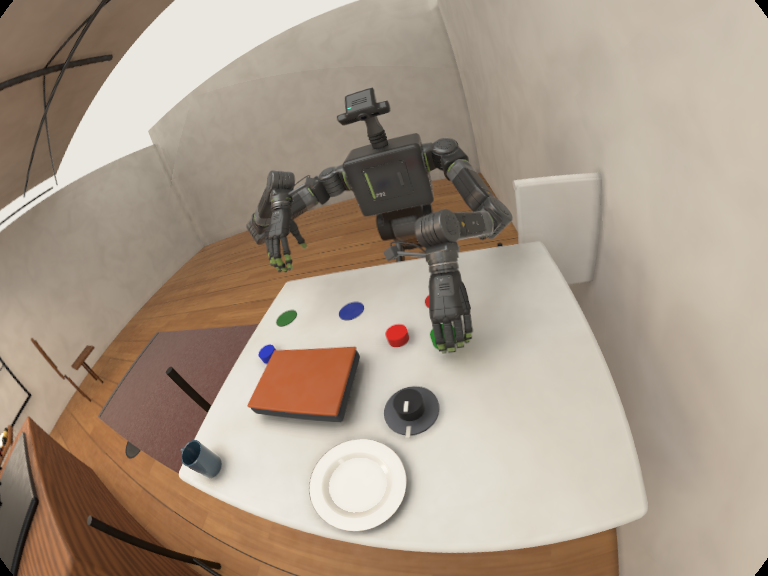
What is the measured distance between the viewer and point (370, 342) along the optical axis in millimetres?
705

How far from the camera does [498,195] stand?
2994 mm

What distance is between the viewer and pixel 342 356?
0.62 meters

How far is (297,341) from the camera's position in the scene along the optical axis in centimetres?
78.8

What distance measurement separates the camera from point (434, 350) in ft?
2.05

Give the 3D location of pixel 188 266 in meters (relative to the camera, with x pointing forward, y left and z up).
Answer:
(4.953, 4.106, 0.452)

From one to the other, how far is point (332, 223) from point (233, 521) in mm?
3659

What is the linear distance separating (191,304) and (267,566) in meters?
3.44

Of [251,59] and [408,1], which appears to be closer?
[408,1]

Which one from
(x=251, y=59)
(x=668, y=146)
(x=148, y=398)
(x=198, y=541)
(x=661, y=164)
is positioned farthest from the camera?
(x=251, y=59)

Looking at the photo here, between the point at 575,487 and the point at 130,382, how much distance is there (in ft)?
12.22

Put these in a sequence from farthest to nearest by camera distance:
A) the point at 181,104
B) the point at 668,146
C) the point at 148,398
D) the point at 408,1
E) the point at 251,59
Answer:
the point at 181,104
the point at 251,59
the point at 408,1
the point at 148,398
the point at 668,146

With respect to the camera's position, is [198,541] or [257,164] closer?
[198,541]

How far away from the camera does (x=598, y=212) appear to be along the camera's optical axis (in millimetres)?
799

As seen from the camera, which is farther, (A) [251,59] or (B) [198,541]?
(A) [251,59]

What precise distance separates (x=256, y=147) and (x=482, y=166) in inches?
152.34

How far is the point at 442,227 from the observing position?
1.655 ft

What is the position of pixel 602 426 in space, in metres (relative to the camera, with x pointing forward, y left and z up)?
(0.348, -0.381, -0.242)

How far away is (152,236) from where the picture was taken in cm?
443.1

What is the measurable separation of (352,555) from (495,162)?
336.7 cm

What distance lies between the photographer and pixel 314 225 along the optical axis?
162.30 inches

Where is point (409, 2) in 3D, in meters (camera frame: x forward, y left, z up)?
(2.584, -0.368, 4.125)

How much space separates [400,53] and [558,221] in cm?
394.5
